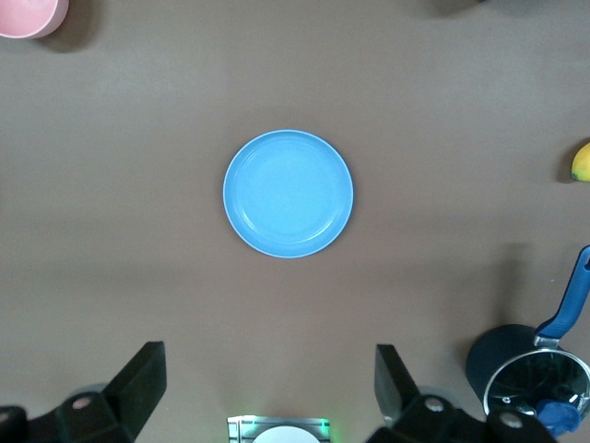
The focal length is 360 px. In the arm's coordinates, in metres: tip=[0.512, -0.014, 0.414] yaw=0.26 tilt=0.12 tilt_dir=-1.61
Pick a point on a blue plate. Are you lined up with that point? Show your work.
Blue plate: pixel (288, 193)
Where the gripper would land: (297, 200)
Offset right in the image ≈ -0.013 m
Offset up in the image ≈ 0.012 m
Image right, in the arm's axes = (cos(yaw), sin(yaw)) = (cos(0.26), sin(0.26)) = (0.966, 0.257)
Image up, in the arm's axes = (-sin(yaw), cos(yaw)) = (-0.257, 0.966)
Move = offset right · image right + offset up · image up = -0.013 · (0.966, 0.257) + 0.012 · (-0.257, 0.966) = (-0.016, 0.008) m
New position = tip + move = (0.512, -0.014) + (-0.016, 0.008) = (0.496, -0.006) m
Distance to move = √((-0.016)² + 0.008²) = 0.018 m
Lined up (within 0.02 m)? 0.018 < 0.02, so yes
